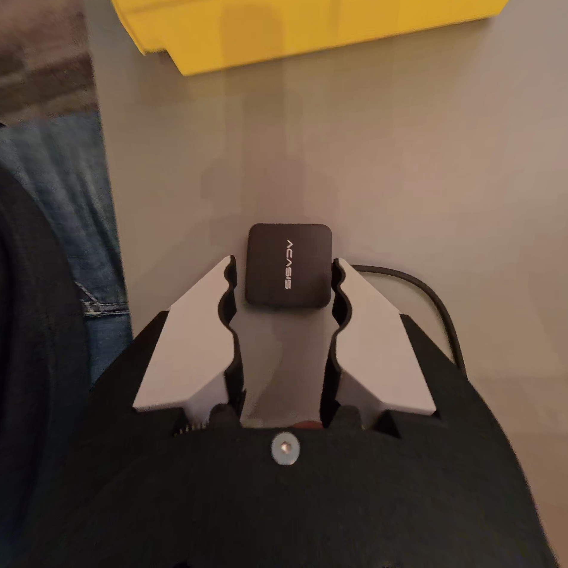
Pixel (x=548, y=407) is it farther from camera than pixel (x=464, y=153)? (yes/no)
No.
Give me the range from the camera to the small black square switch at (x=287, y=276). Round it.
Close to 17cm.
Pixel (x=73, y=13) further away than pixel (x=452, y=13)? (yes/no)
Yes.
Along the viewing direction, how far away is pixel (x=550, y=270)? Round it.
I'd estimate 17cm.
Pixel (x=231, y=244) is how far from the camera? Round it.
19cm from the camera.
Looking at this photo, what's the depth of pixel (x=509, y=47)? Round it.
I'd say 19cm.
